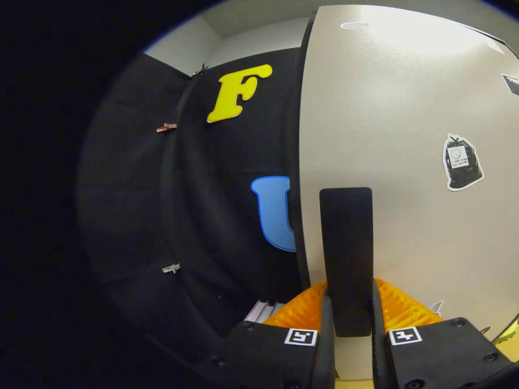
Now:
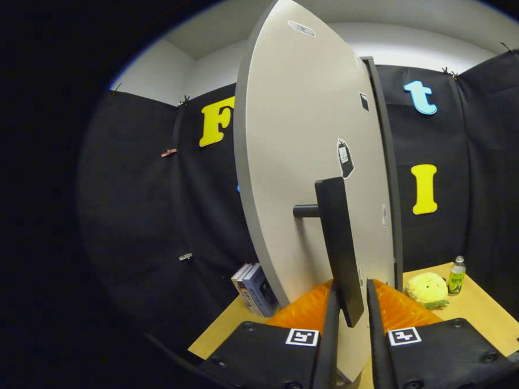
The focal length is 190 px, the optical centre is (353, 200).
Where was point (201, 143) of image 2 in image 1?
[209, 118]
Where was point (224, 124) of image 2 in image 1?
[246, 96]
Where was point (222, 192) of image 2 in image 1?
[228, 186]
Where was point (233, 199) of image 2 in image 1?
[242, 196]
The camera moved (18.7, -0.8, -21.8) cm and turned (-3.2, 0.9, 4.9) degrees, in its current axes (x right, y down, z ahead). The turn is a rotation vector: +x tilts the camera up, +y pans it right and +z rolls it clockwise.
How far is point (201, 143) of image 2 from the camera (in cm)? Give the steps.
Match in image 1: (209, 118)
Lens distortion: too large to triangulate
Depth: about 77.4 cm
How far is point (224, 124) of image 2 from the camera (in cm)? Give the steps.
Match in image 1: (246, 96)
Lens distortion: too large to triangulate
Depth: about 77.8 cm
